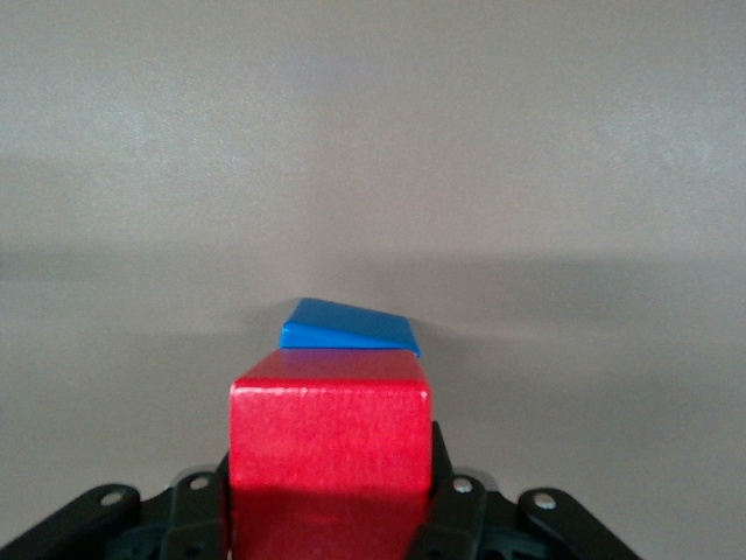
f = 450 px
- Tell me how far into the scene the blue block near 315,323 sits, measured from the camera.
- 17.0 cm
